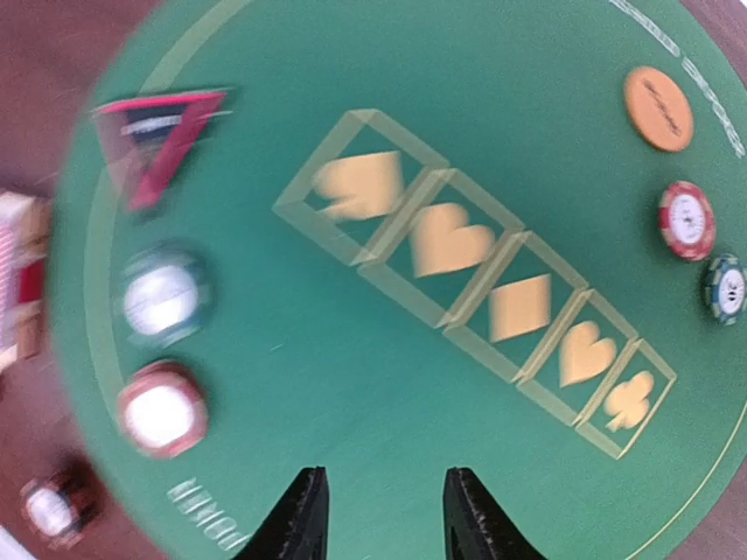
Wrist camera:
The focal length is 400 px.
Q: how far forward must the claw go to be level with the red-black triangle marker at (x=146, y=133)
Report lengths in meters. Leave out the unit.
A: 0.102
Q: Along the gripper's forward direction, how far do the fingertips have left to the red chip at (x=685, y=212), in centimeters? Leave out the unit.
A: 10.1
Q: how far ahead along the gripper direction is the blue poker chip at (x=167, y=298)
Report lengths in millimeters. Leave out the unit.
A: 75
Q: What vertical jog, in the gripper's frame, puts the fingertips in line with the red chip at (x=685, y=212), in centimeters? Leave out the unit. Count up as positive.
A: 5.3
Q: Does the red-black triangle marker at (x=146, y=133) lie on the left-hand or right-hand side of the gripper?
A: left
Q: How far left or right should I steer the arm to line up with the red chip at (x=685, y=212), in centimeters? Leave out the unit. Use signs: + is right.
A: 15.9
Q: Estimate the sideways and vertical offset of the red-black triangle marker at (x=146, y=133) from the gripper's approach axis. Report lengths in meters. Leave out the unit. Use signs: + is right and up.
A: [-0.108, 0.086]
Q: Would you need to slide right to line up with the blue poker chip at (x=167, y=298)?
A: No.
